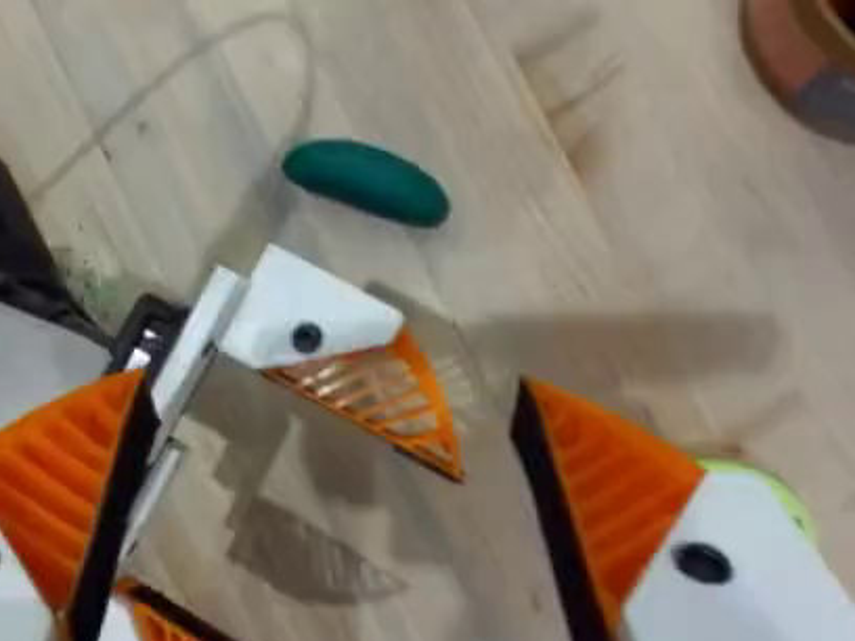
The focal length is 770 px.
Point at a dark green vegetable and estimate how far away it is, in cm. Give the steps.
Position in the image: (340, 168)
Edges: (292, 150), (449, 208)
Apparent size = √((449 − 292)² + (208 − 150)²) = 167 px
Real size ≈ 8.8 cm
Distance from the camera = focal length × real size ÷ apparent size = 770 × 8.8 ÷ 167 = 40.6 cm
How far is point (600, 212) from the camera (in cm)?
39.5
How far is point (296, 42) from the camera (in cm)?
42.4
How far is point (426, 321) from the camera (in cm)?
41.9
